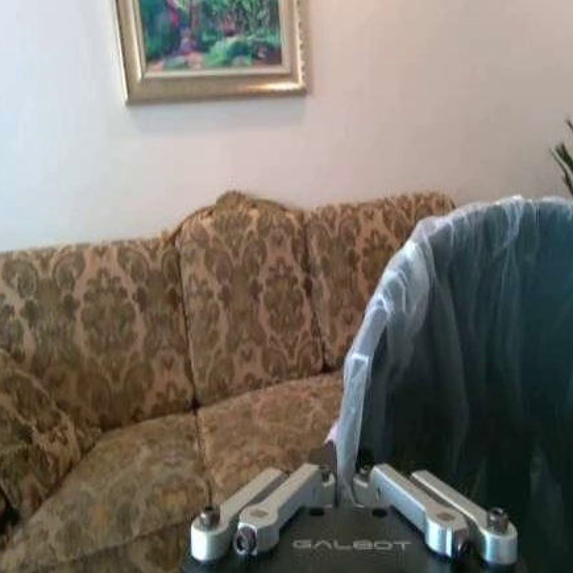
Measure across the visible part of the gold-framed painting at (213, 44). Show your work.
True span ≈ 77.3 cm
Endpoints: (120, 50), (301, 40)
Apparent span = sqrt((301 - 120)^2 + (50 - 40)^2) = 181 px
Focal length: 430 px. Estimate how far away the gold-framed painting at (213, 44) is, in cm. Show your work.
Depth = focal length * true span / apparent span = 430 * 77.3 / 181 = 183.6 cm
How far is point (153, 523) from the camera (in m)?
1.037
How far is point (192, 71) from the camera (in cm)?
183.2
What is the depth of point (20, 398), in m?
1.197
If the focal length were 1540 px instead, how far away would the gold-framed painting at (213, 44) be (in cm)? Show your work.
Depth = focal length * true span / apparent span = 1540 * 77.3 / 181 = 657.7 cm
